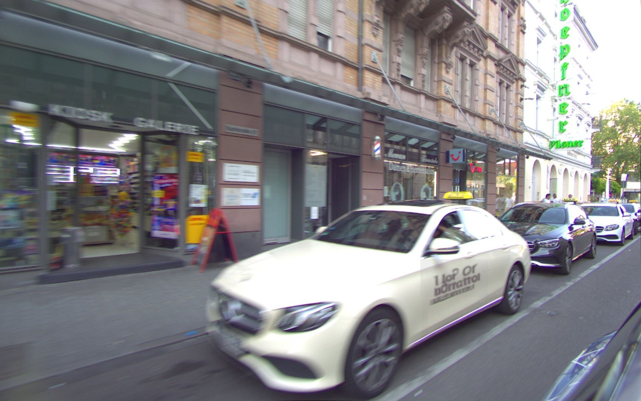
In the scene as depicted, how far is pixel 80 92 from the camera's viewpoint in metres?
5.19

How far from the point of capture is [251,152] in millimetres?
7170

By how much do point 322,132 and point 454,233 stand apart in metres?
5.56

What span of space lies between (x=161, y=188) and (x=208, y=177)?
0.95m

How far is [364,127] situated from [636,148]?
56403 millimetres

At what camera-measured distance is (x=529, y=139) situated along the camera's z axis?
18991 mm

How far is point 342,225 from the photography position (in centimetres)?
444

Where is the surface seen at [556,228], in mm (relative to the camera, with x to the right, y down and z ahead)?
(5162, 647, 7133)

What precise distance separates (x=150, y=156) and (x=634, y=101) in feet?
229

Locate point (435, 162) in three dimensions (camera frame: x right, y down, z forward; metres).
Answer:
(4.55, -1.26, 12.63)

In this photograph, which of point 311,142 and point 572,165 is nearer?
point 311,142

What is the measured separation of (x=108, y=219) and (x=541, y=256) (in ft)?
32.4

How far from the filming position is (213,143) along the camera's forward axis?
21.5ft

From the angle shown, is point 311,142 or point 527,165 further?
point 527,165

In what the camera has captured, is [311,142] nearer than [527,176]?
Yes

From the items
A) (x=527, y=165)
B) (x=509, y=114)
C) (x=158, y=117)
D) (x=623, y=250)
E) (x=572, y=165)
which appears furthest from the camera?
(x=572, y=165)

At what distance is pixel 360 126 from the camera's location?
31.1 ft

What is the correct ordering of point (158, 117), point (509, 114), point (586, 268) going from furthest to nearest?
point (509, 114)
point (586, 268)
point (158, 117)

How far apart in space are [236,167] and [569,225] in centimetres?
741

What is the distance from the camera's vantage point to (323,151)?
863 cm

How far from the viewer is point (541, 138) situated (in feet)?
68.1

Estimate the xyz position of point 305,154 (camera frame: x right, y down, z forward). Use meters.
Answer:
(-0.26, -0.99, 8.18)

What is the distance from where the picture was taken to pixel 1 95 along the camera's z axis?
15.3ft
